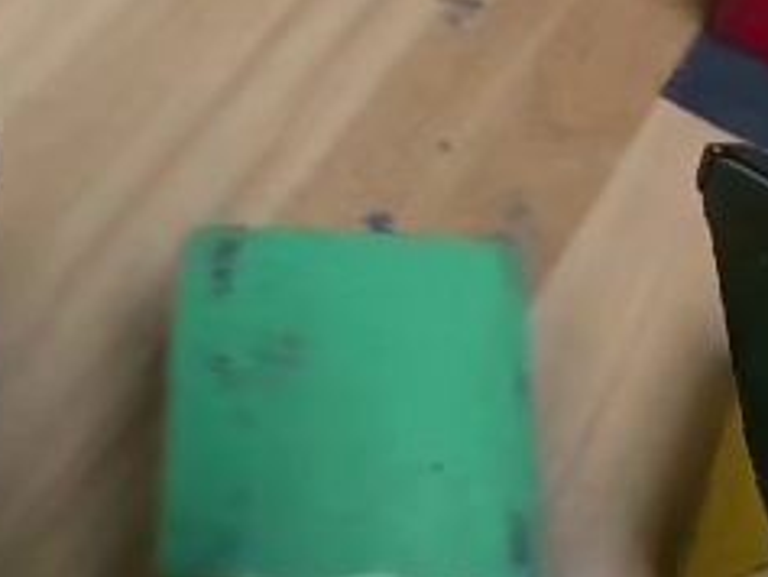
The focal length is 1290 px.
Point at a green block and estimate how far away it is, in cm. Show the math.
Pixel: (354, 403)
Edges: (164, 422), (536, 445)
Span in pixels = √((536 − 164)² + (445 − 422)²) = 373 px
True span ≈ 3.9 cm
Distance from the camera = focal length × true span ÷ span in pixels = 1290 × 3.9 ÷ 373 = 13.5 cm
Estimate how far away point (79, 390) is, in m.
0.17
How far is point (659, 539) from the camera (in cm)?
16.8
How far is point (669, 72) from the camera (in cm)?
20.5
